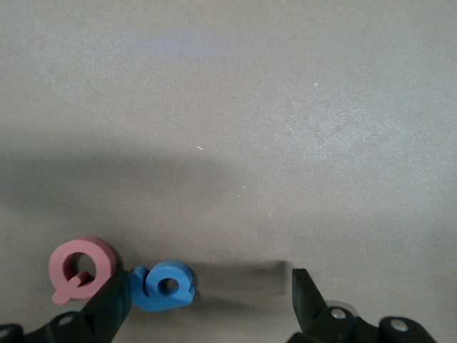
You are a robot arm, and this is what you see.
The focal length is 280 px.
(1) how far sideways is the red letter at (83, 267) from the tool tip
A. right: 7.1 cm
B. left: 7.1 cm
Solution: B
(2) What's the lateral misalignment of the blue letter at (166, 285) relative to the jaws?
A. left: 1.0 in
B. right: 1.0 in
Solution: A
